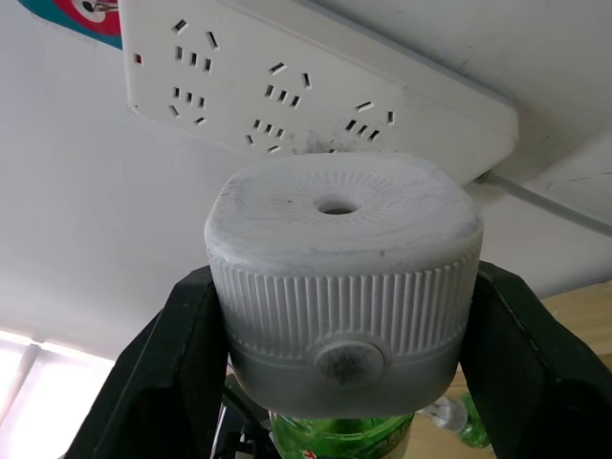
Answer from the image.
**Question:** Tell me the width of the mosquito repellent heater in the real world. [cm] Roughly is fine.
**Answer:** 5

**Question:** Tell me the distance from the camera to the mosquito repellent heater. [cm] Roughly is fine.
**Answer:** 6

